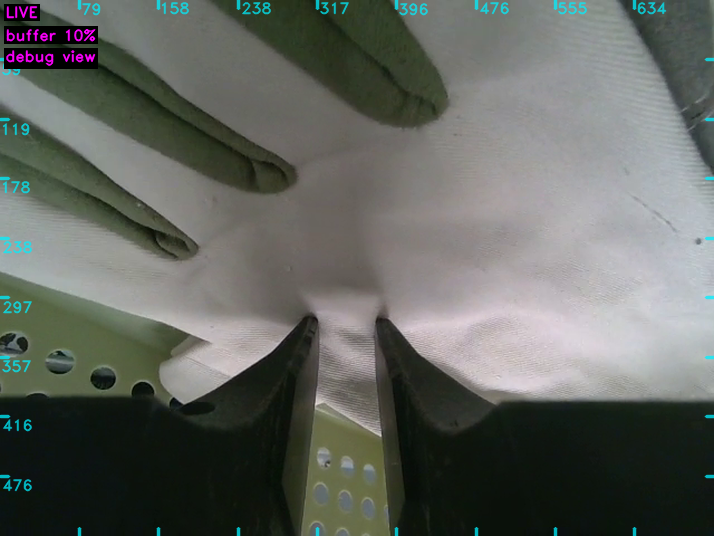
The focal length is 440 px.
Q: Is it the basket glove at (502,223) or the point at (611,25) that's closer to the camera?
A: The point at (611,25).
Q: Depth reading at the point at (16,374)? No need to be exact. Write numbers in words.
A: Fourteen centimetres.
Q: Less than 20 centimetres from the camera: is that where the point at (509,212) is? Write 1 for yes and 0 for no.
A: 1
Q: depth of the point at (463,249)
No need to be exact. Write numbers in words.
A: Eleven centimetres.
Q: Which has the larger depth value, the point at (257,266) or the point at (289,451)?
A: The point at (257,266).
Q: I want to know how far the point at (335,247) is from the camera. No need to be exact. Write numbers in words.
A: Eleven centimetres.
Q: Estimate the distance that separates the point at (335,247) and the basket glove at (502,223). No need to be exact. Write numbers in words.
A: Four centimetres.
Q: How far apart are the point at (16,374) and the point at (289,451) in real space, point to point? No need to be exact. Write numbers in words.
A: Eleven centimetres.
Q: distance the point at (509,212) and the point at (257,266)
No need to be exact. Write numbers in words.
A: Six centimetres.
